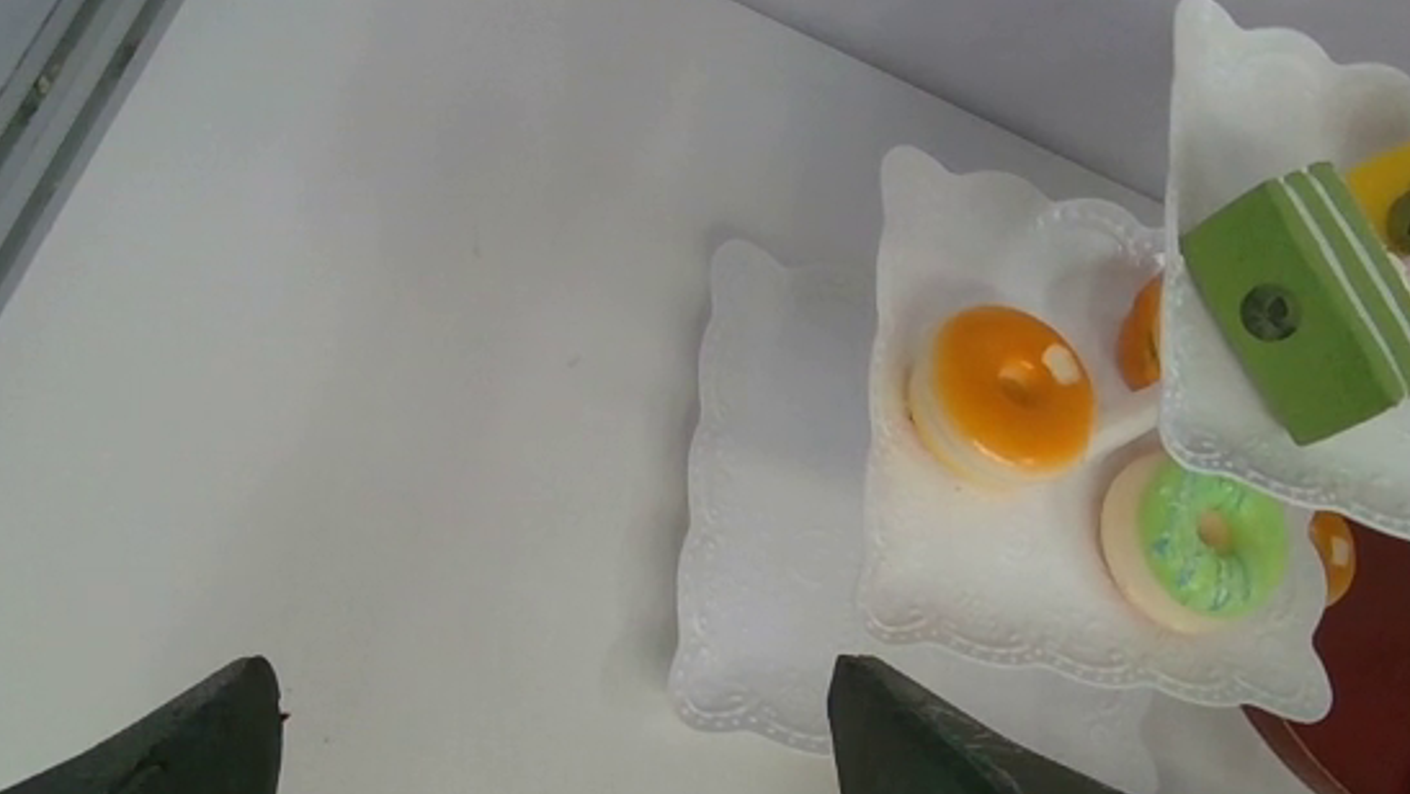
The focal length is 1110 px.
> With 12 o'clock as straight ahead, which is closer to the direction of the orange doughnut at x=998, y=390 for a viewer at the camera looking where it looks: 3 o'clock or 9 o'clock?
3 o'clock
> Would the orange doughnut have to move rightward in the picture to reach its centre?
no
